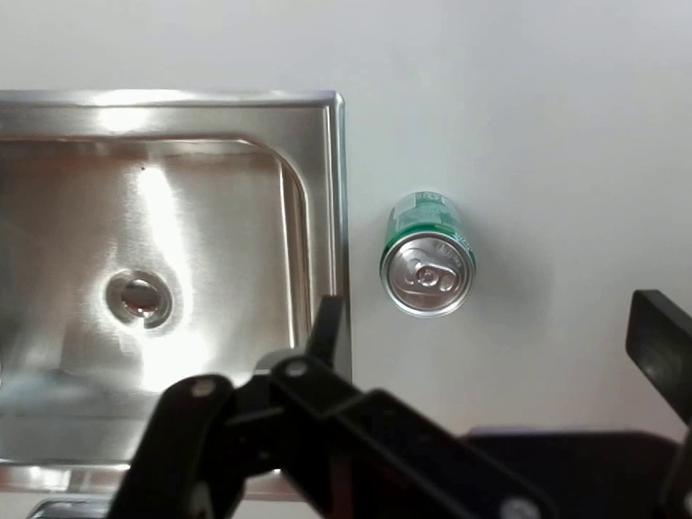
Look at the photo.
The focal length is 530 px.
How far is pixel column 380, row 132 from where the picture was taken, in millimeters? 388 mm.
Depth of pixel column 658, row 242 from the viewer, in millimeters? 387 mm.
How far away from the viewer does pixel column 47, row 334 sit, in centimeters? 58.9 cm.
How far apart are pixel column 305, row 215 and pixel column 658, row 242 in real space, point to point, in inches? 10.7 in.
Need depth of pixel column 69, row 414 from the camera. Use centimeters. 58.1 cm.
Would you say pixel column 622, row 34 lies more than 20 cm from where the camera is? Yes.
